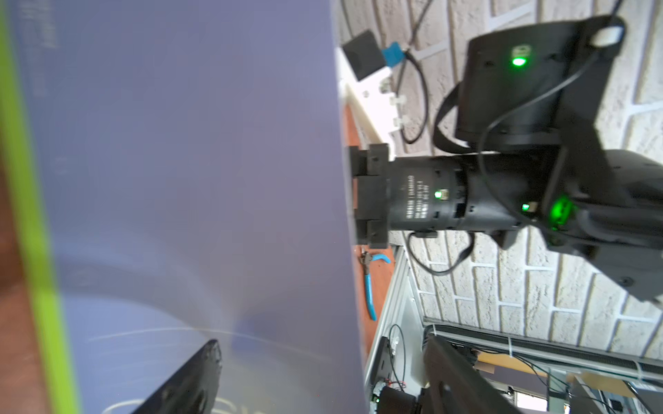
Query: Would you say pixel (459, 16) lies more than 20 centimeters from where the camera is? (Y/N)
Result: Y.
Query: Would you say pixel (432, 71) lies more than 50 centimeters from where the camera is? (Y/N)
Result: N.
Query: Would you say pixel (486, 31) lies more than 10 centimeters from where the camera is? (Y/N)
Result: Y.
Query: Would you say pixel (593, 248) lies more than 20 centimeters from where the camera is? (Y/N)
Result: N.
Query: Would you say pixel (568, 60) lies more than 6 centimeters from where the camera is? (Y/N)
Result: Y.
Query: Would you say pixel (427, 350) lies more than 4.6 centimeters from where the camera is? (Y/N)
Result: Y.
